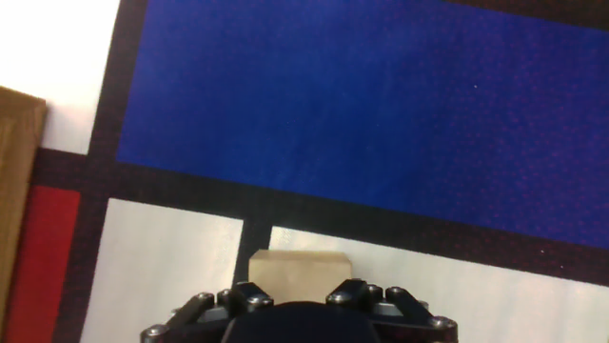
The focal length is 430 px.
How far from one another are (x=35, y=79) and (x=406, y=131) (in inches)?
10.72

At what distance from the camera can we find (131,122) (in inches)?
12.29

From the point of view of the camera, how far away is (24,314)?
0.301 meters

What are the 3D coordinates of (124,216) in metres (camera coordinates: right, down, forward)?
(-0.130, 0.035, 0.307)

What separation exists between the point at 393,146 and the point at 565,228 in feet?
0.441

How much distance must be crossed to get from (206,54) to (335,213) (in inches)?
5.88

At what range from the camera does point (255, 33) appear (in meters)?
0.318

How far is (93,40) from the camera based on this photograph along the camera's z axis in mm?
317

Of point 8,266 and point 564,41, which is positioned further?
point 564,41

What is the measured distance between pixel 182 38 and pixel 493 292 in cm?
28.8

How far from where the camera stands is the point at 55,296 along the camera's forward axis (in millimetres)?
302

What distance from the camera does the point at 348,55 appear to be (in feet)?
1.039

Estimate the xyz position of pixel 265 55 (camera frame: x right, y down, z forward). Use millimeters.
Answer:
(-31, -82, 317)

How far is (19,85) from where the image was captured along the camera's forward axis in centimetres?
31.3

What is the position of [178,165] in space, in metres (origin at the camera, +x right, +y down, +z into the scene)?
(-0.093, -0.002, 0.310)

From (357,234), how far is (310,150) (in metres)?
0.069

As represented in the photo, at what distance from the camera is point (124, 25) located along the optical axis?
0.318 m

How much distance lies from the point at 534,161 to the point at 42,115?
1.158ft

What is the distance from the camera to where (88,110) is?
0.312 meters
